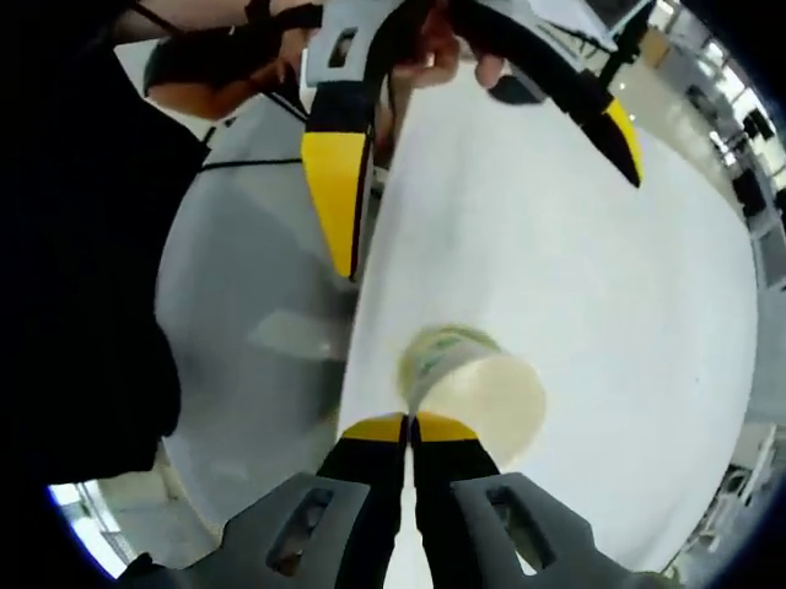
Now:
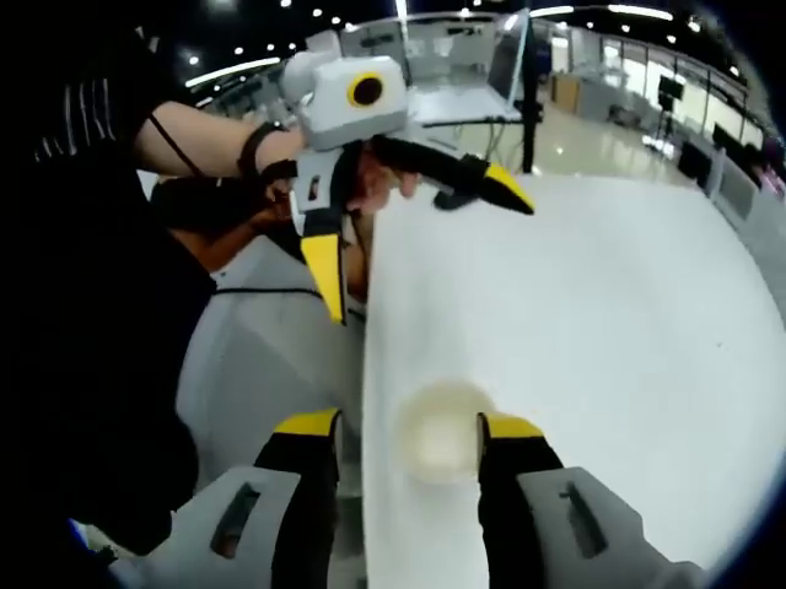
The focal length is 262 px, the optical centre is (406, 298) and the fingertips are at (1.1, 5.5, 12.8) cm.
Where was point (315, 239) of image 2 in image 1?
[324, 136]
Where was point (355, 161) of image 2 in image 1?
[419, 16]
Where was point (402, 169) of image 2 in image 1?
[486, 50]
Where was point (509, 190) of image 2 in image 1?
[624, 143]
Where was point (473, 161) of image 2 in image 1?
[594, 84]
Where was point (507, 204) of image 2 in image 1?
[612, 156]
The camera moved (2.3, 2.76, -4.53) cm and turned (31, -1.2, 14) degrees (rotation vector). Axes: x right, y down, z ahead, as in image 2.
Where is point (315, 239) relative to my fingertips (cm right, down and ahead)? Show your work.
Match in image 1: (324, 136)
Lens distortion: too large to triangulate
Depth by eye ~ 13.7 cm
Right of the camera ~ -5.1 cm
Down from the camera ~ -3.3 cm
From the fingertips = (right, down, depth) - fingertips = (-5.1, -3.3, 13.7) - (1.1, 5.5, 12.8) = (-6.2, -8.8, 0.9) cm
Between the fingers? no
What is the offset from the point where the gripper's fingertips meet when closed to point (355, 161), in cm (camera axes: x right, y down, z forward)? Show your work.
Match in image 1: (419, 16)
Lens distortion: too large to triangulate
Depth by eye ~ 17.9 cm
Right of the camera ~ -4.0 cm
Down from the camera ~ -10.6 cm
From the fingertips = (right, down, depth) - fingertips = (-4.0, -10.6, 17.9) - (1.1, 5.5, 12.8) = (-5.1, -16.1, 5.1) cm
Between the fingers? no
